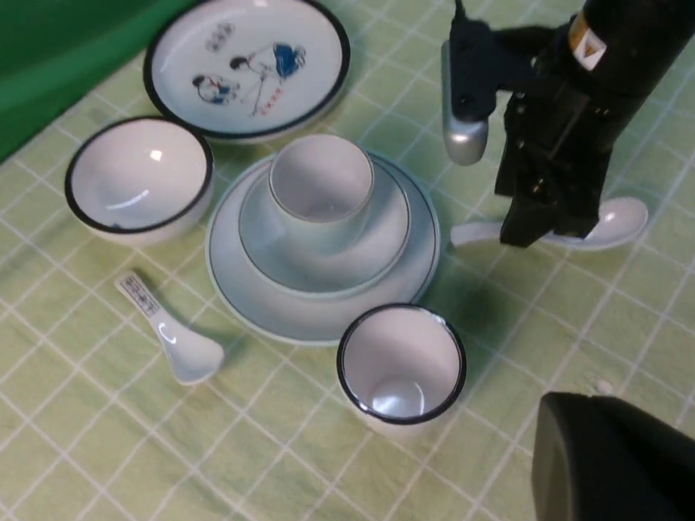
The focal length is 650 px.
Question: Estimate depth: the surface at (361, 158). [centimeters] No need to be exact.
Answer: ~45 centimeters.

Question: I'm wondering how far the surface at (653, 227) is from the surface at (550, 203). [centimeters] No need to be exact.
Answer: ~17 centimeters.

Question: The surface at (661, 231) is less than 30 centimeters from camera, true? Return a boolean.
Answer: False

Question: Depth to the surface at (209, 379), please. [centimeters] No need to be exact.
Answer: ~47 centimeters.

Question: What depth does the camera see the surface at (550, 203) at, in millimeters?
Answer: ~405 millimeters.

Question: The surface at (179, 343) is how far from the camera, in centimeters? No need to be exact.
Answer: ~48 centimeters.

